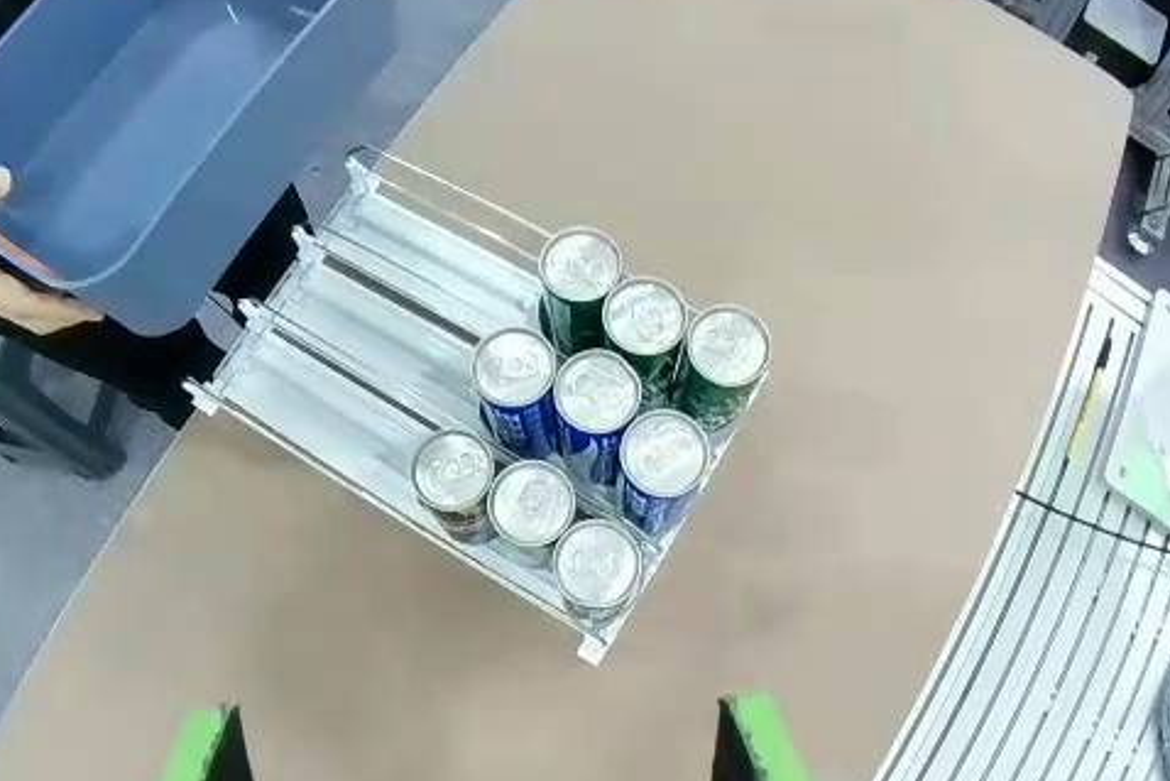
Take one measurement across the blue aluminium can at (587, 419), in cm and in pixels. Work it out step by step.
True size ≈ 4.3 cm
Endpoints: (559, 419), (632, 419)
Apparent size = 632 - 559 = 73 px
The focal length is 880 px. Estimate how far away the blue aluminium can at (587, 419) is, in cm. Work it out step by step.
Distance = focal length · true size / apparent size = 880 · 4.3 / 73 = 51.8 cm
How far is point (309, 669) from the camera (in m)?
0.629
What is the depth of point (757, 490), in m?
0.626
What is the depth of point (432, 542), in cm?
64.4
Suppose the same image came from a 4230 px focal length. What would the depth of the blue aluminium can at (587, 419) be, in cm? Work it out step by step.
Distance = focal length · true size / apparent size = 4230 · 4.3 / 73 = 249.2 cm
